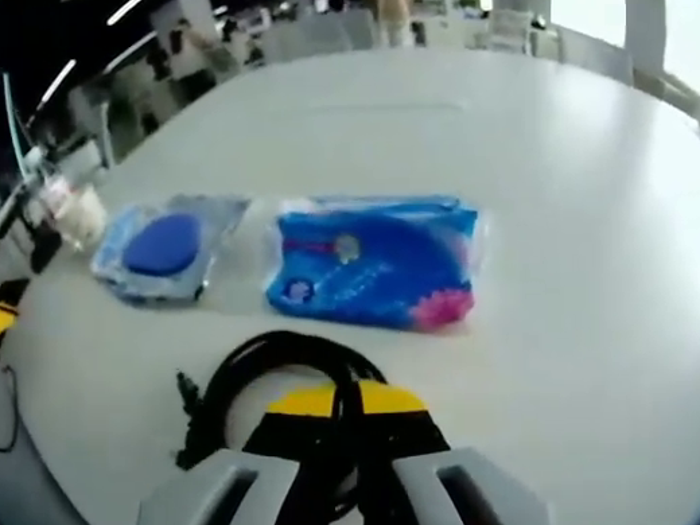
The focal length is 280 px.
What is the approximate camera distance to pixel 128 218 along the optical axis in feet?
0.87

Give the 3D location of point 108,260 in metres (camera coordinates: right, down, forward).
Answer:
(-0.272, 0.000, 0.237)

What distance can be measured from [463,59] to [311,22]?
24.84 inches

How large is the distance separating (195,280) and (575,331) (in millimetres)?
271

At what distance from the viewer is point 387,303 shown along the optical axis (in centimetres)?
16.7

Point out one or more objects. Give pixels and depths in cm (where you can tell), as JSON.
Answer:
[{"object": "blue packet", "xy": [378, 276], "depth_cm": 18.0}, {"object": "black cable", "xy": [257, 360]}]

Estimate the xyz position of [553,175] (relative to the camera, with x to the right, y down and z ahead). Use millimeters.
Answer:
(209, -86, 227)

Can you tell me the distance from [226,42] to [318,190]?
9.950 feet

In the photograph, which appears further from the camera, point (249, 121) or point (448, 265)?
point (249, 121)

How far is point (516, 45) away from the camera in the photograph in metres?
1.92

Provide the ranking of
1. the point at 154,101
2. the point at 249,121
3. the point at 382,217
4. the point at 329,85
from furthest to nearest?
1. the point at 154,101
2. the point at 329,85
3. the point at 249,121
4. the point at 382,217

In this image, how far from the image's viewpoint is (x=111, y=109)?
8.884 ft

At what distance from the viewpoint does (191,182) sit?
1.071ft

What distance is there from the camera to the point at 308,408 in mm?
84

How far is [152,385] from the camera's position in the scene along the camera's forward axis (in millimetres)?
154

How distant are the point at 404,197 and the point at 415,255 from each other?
0.07 metres

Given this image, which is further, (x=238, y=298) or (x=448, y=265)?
(x=238, y=298)

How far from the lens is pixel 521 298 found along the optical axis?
0.16 m
